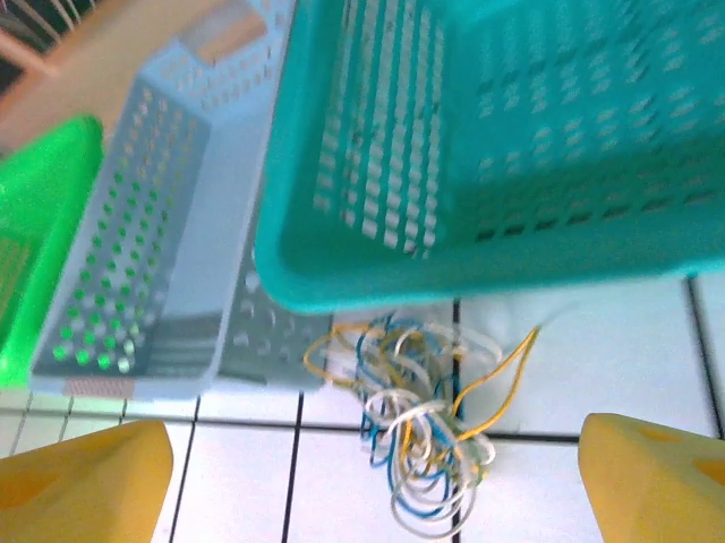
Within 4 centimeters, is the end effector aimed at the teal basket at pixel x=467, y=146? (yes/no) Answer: No.
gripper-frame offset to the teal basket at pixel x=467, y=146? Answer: Right 5.8 centimeters, then up 2.5 centimeters, then forward 19.6 centimeters.
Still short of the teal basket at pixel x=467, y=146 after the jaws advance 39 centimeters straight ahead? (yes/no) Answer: No.
